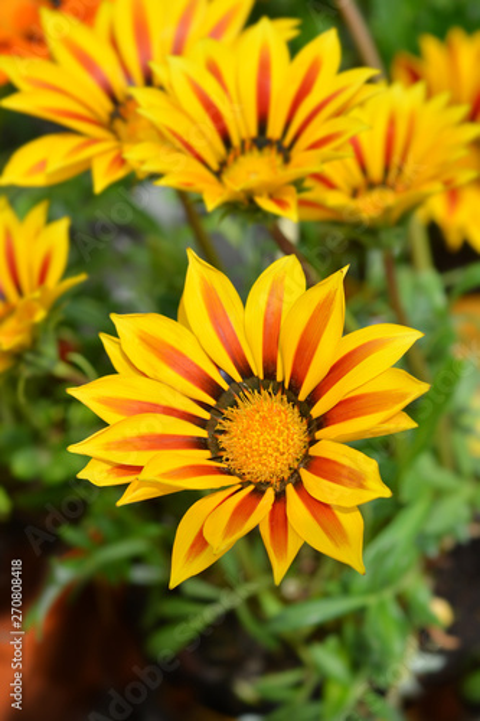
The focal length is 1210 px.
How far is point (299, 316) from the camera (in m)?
0.262
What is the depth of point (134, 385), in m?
0.264
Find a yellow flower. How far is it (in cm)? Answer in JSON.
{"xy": [251, 414], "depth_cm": 27.8}
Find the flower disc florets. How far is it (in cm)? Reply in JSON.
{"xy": [263, 437], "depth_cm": 27.3}
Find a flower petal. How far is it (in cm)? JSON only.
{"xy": [137, 400], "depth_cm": 26.5}
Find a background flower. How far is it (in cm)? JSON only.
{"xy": [252, 117], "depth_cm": 31.0}
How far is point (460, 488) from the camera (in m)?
0.403
